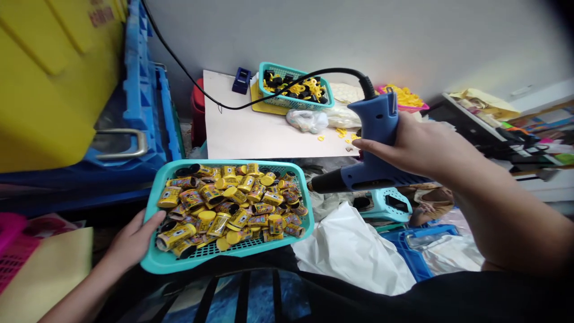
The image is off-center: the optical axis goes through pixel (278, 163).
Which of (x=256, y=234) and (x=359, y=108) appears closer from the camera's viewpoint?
(x=359, y=108)

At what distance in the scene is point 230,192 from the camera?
0.976ft

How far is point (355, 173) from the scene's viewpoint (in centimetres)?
25.4

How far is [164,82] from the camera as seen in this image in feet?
1.685

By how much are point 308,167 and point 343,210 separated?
33.5cm

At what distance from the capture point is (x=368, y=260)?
504mm

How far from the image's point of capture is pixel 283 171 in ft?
1.431

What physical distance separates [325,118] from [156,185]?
687mm

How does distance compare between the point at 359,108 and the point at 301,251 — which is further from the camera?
the point at 301,251

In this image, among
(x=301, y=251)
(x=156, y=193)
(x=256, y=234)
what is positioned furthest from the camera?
(x=301, y=251)

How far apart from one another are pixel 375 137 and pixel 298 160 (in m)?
0.685

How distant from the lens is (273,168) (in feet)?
1.406

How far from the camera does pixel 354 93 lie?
2.727 ft

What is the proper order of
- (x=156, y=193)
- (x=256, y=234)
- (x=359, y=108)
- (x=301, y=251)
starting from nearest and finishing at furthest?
1. (x=359, y=108)
2. (x=156, y=193)
3. (x=256, y=234)
4. (x=301, y=251)

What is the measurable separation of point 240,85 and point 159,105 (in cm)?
33.3

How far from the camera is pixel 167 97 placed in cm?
48.2

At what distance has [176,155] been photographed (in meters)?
0.402

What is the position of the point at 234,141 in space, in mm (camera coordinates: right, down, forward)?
(-165, -108, 528)

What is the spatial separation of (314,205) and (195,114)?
0.736 metres

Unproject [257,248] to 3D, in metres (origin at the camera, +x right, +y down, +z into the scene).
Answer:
(-0.045, 0.241, 0.299)

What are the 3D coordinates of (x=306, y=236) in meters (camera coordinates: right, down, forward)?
(0.068, 0.242, 0.352)

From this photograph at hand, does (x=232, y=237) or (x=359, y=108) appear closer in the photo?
(x=359, y=108)

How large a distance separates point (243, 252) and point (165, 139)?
447mm
